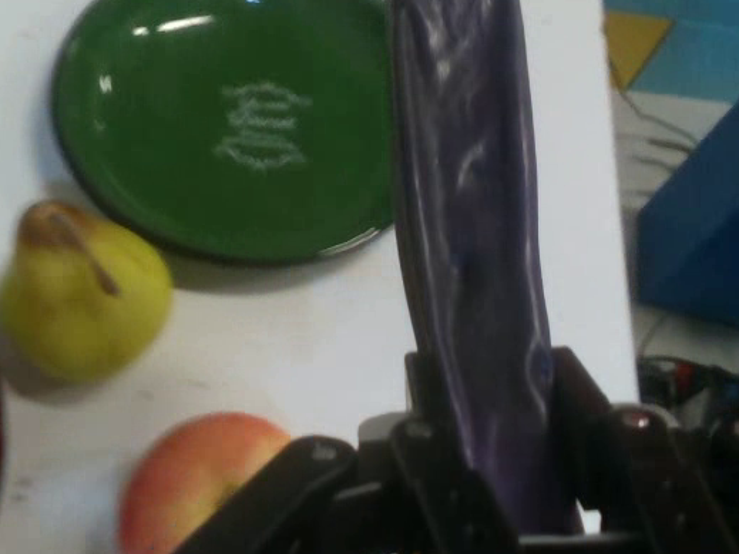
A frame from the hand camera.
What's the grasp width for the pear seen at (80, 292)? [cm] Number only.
7.2
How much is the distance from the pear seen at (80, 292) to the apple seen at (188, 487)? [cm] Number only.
9.6
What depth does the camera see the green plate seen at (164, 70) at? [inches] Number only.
20.1
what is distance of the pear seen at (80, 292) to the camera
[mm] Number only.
367
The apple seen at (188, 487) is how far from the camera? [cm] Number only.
33.3
